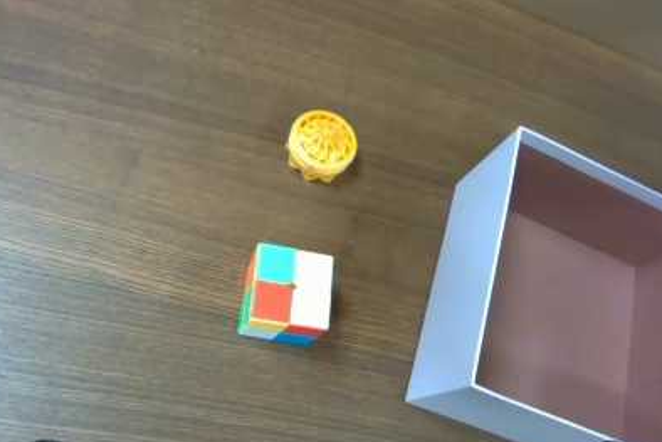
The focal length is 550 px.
Query: Jaw opening for the multicoloured puzzle cube seen at (x=288, y=279)?
Result: Something like 5.3 cm.
Query: Set the gripper width for the round yellow spoked toy seen at (x=321, y=145): how wide is it?
Result: Probably around 5.4 cm.
Query: Find the depth of the round yellow spoked toy seen at (x=321, y=145).
Result: The round yellow spoked toy seen at (x=321, y=145) sits about 40.7 cm away.
